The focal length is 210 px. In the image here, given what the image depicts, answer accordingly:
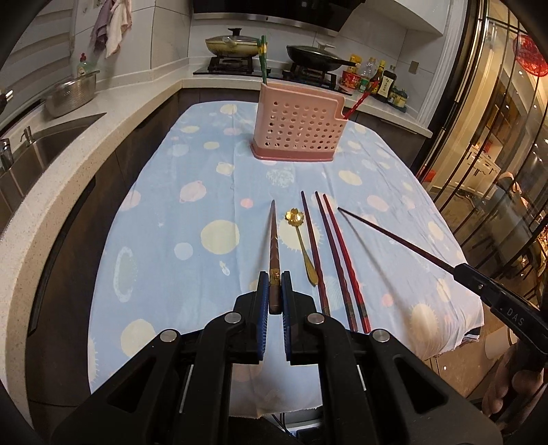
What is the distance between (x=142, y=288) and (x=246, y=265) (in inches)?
5.06

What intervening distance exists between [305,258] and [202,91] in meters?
0.805

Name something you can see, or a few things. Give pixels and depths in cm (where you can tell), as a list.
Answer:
- pink perforated holder (298, 128): 37.1 cm
- gold band (275, 277)
- sink (51, 147)
- gold flower spoon (301, 239): 29.0 cm
- steel bowl (72, 96)

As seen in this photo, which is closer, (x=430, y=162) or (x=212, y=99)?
(x=212, y=99)

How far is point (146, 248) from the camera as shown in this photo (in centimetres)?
23.2

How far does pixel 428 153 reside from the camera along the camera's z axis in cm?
100.4

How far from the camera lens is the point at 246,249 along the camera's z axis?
26.2 centimetres

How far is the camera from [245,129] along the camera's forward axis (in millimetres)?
485

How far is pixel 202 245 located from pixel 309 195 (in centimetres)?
19.7

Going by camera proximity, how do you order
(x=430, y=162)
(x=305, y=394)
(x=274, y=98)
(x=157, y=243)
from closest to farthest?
(x=305, y=394) → (x=157, y=243) → (x=274, y=98) → (x=430, y=162)

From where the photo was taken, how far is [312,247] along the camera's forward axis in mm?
283

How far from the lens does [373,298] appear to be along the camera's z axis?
244 millimetres

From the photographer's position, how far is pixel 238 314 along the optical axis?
0.247 ft

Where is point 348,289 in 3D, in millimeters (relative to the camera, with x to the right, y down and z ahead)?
(95, 86, 248)

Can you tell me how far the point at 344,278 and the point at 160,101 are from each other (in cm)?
68.9

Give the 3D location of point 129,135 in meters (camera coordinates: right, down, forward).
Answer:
(-0.352, -0.212, 0.393)

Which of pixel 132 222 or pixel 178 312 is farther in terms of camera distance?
pixel 132 222

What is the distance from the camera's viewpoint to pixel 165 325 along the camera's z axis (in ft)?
0.585
